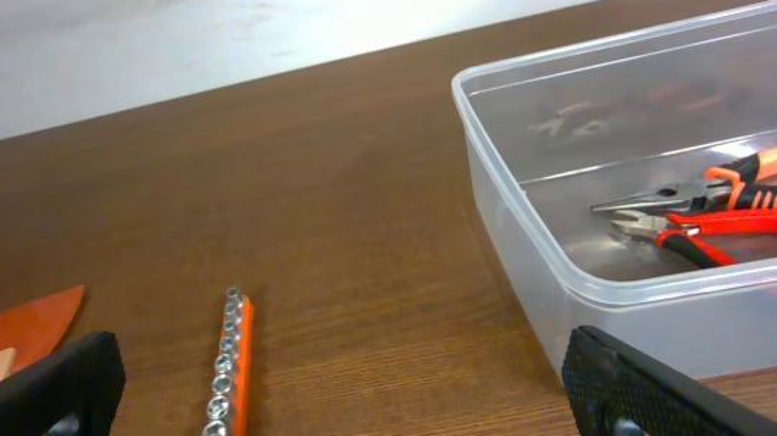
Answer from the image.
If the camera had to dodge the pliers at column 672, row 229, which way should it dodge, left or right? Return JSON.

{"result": "left"}

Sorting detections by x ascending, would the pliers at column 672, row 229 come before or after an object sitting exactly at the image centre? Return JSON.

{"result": "after"}

